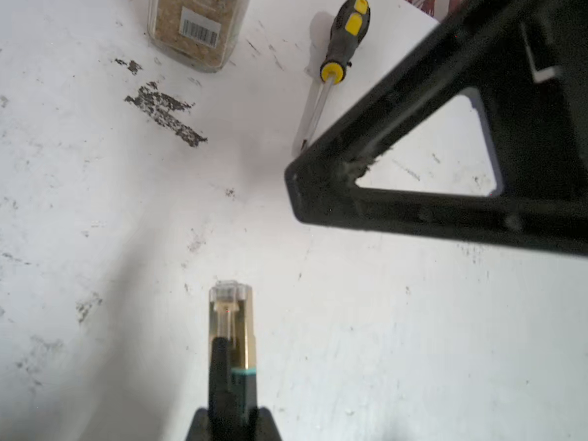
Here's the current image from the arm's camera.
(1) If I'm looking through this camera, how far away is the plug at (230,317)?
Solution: 8.8 centimetres
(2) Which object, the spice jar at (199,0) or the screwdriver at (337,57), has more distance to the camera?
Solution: the screwdriver
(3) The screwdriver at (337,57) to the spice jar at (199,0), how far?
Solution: 10.5 centimetres
